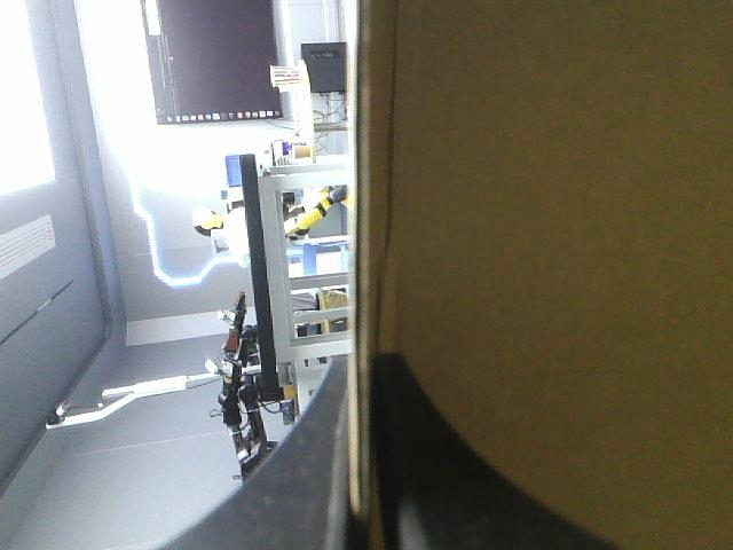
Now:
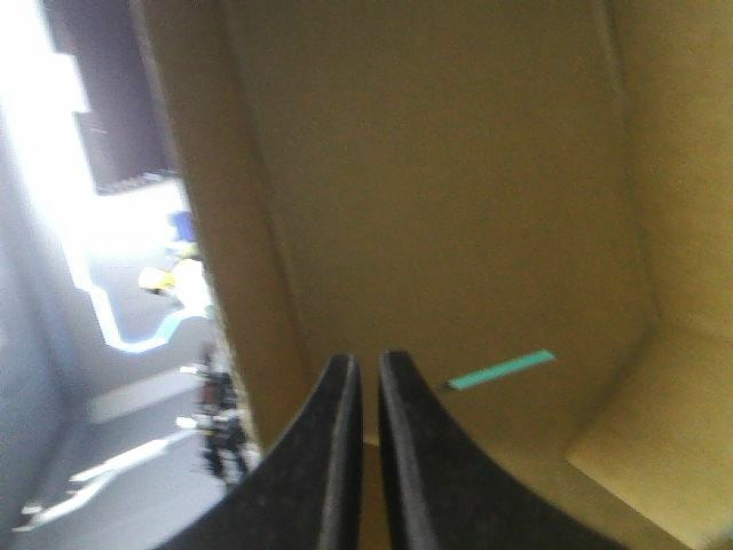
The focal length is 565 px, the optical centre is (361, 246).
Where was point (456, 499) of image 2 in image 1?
on the gripper
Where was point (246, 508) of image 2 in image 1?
on the gripper
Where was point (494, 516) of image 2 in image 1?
on the gripper
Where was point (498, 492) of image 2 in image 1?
on the gripper
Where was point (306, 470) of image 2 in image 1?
on the gripper
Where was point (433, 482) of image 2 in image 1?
on the gripper
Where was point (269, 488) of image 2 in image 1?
on the gripper
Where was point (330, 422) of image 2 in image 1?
on the gripper
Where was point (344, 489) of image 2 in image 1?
on the gripper
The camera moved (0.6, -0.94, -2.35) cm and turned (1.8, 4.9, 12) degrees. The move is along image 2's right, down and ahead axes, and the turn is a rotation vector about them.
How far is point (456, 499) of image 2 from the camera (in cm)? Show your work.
In image 1: it moves with the camera, so can't triangulate
Depth ~ 6.8 cm
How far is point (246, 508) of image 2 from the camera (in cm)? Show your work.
In image 1: it moves with the camera, so can't triangulate
Depth ~ 6.7 cm
